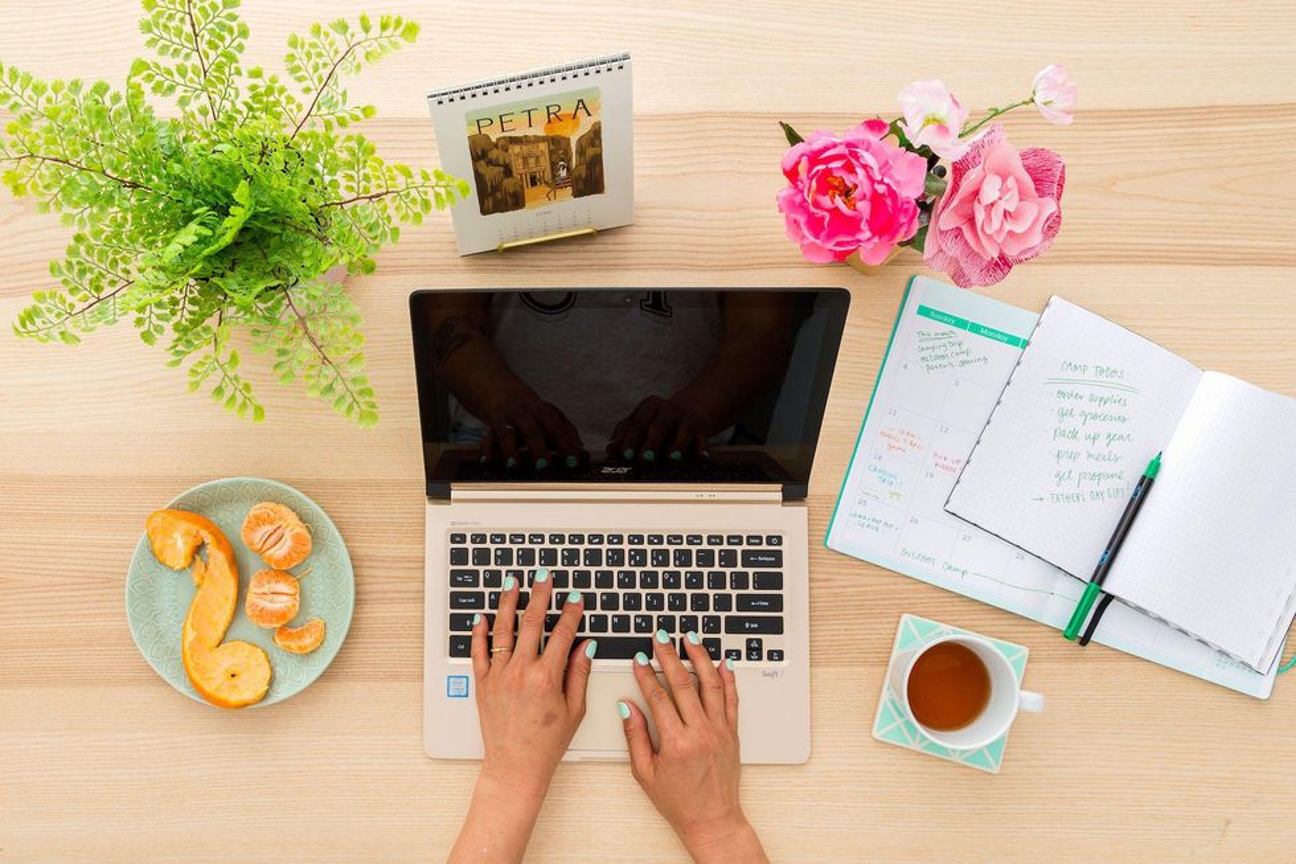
The offset in depth of the notebook page at pixel (x=1073, y=437) relative to the flower arrangement at pixel (x=926, y=192) is 128 mm.
The picture puts the calendar page at pixel (x=926, y=471) at a depth of 909 mm.
The depth of the mint green plate at pixel (x=176, y=586) is 886 mm.
